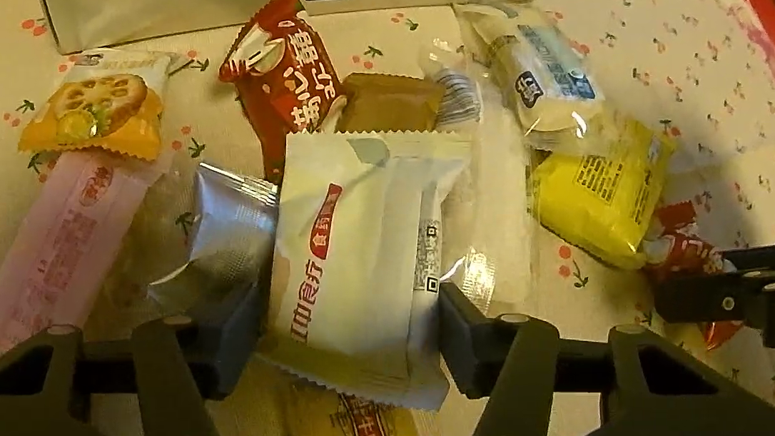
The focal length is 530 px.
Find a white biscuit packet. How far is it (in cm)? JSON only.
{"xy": [355, 286], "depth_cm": 14.1}
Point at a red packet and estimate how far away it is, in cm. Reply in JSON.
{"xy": [279, 67], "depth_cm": 18.6}
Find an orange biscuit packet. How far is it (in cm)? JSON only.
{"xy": [108, 103], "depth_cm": 16.8}
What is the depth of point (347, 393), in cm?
13.4
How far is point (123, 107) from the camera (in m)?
0.168
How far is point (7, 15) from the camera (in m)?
0.210
